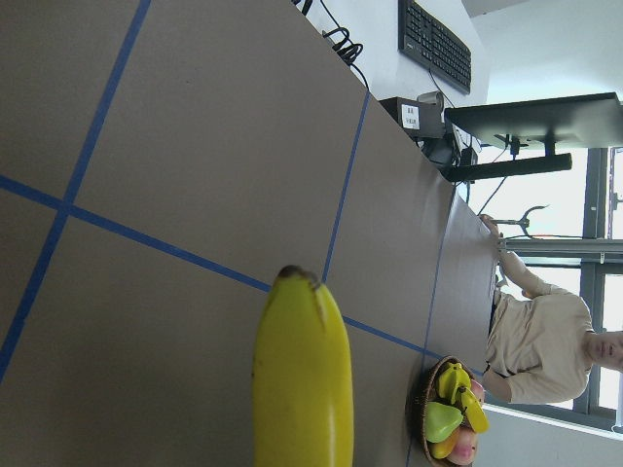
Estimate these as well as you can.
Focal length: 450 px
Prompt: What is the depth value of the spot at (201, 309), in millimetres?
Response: 531 millimetres

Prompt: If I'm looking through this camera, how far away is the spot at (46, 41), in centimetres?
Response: 40.0 centimetres

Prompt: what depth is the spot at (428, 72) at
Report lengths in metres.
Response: 1.230 metres

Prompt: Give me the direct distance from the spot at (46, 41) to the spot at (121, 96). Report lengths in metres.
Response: 0.078 metres

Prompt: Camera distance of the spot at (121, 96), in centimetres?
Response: 45.5 centimetres

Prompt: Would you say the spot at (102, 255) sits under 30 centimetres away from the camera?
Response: no

